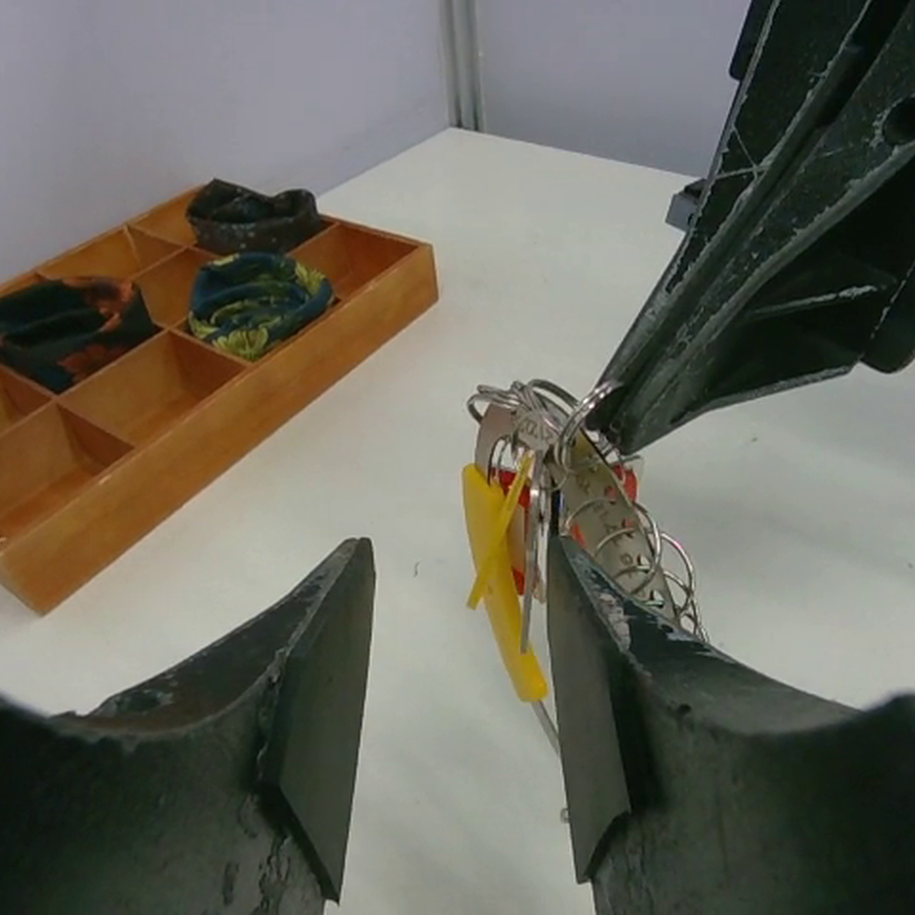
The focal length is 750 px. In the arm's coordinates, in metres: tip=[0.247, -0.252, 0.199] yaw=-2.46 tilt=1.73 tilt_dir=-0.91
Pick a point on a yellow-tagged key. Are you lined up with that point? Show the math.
Yellow-tagged key: at (485, 500)
Going straight down, the gripper lands at: (517, 887)
Offset right in the picture: about 0.004 m
Offset up in the picture: about 0.038 m
Picture right, in the arm's axes = (cos(yaw), sin(yaw)) = (cos(-2.46), sin(-2.46)) = (-0.777, -0.630)
Picture up, in the arm's axes = (-sin(yaw), cos(yaw)) = (0.630, -0.777)
Move = offset right * picture right + offset up * picture up = 0.004 * (-0.777, -0.630) + 0.038 * (0.630, -0.777) = (0.021, -0.032) m
Target = tip + move = (0.247, -0.252) + (0.021, -0.032) = (0.268, -0.284) m
Length of the move = sqrt(0.021^2 + (-0.032)^2) = 0.038 m
Lined up (within 0.02 m)? 0.038 >= 0.02, so no
